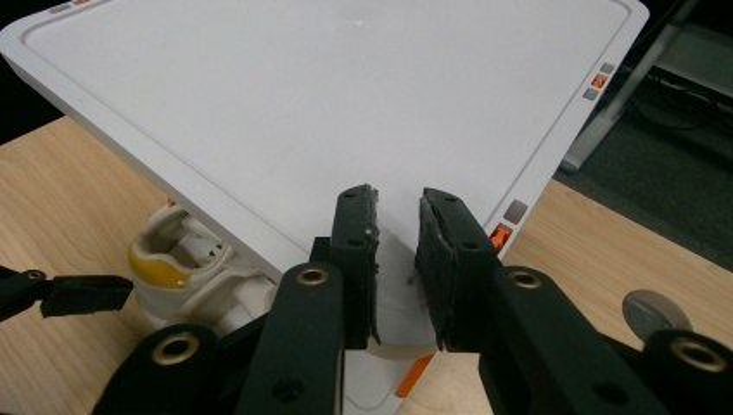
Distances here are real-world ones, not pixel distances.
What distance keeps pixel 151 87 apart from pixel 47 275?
0.222m

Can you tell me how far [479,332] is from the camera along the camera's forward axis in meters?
0.077

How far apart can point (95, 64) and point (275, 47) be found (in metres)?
0.079

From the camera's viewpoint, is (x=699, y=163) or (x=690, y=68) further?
(x=699, y=163)

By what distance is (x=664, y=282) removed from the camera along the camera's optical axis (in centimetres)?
30.2

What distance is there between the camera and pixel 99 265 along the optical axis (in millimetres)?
290

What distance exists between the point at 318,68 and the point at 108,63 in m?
0.093

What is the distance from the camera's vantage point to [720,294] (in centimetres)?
29.8

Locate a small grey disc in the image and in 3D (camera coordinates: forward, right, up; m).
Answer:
[652,312], at (0.289, 0.222, -0.081)

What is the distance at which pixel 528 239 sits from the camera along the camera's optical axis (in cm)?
32.2

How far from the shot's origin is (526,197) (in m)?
0.125

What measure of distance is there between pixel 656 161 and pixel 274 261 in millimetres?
1584

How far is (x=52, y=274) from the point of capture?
0.284m

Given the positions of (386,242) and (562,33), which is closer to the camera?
(386,242)

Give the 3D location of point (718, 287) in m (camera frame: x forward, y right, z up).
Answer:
(0.302, 0.285, -0.065)

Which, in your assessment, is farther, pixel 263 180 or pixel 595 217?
pixel 595 217

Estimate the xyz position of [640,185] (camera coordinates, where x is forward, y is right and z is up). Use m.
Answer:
(1.224, 0.902, 0.070)

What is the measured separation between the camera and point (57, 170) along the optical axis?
1.129 feet
